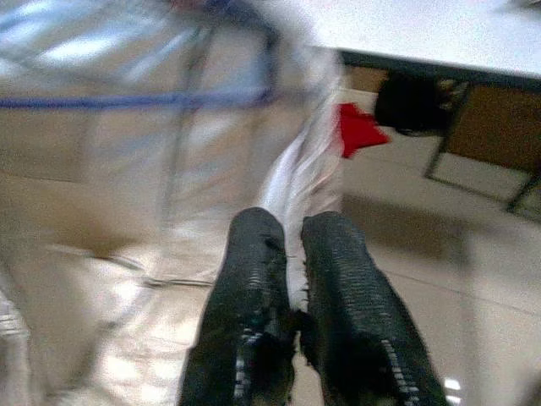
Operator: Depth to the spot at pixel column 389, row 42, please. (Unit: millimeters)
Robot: Its depth is about 450 millimeters.
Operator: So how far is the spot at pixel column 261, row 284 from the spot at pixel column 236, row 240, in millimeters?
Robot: roughly 16 millimeters
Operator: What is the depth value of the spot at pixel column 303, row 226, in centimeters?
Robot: Somewhere near 8.6 centimeters.
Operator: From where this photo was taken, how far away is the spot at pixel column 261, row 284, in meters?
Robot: Its depth is about 0.061 meters.
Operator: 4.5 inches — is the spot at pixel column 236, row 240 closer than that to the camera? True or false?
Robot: True
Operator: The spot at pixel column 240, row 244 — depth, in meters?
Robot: I'd say 0.072 meters.
